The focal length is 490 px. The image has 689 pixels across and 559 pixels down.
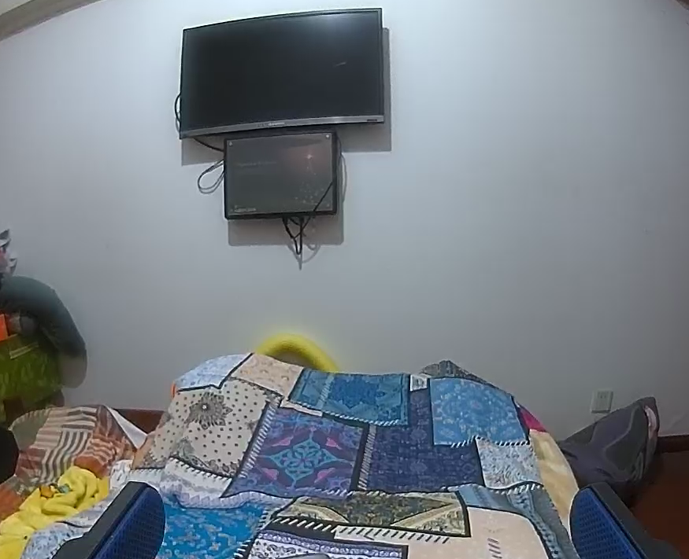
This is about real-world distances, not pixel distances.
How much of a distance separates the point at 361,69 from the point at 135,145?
89.2 cm

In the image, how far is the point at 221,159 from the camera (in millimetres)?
1701

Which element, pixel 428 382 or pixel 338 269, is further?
pixel 338 269

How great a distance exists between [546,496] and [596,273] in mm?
1194

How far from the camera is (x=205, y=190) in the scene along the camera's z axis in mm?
1720

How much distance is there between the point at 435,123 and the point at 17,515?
5.308 ft

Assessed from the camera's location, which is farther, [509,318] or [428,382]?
[509,318]

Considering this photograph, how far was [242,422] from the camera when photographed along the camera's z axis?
862 millimetres

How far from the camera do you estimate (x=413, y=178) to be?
5.408ft

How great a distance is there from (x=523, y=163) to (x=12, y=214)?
2.099 meters

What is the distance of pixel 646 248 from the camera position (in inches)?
62.69

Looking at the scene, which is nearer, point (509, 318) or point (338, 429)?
point (338, 429)

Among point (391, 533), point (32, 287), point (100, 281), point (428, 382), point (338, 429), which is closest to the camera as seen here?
point (391, 533)

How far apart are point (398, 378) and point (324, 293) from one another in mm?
689

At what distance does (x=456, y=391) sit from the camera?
3.218 feet

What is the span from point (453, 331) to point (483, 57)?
1009 mm

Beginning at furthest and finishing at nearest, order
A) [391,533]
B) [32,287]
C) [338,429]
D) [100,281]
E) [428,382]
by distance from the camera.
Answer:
[100,281] > [32,287] > [428,382] > [338,429] > [391,533]

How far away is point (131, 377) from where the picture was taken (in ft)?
5.983

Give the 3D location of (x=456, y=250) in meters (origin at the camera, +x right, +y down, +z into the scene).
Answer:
(0.385, -0.106, 1.663)

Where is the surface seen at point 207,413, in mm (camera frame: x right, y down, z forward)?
(-257, 245, 858)

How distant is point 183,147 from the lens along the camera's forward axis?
1709 mm

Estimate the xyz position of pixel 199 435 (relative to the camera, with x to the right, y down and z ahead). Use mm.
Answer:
(-260, 270, 807)

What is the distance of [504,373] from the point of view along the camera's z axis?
1.705m
